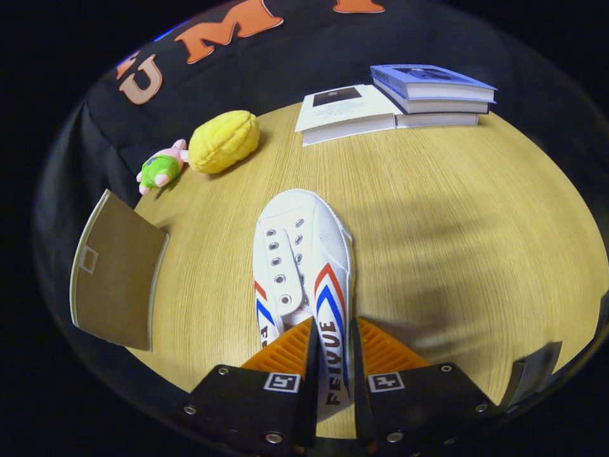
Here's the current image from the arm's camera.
<question>what is distance of the pale wooden counter at [463, 241] to the camera</question>
<answer>about 157 mm</answer>
<question>So how far is the spot at pixel [252, 134] from the pale wooden counter at [463, 241]?</question>
<answer>about 379 mm</answer>
<question>how far is it the spot at pixel [265, 153] to the spot at pixel [270, 263]</question>
<answer>about 278 mm</answer>
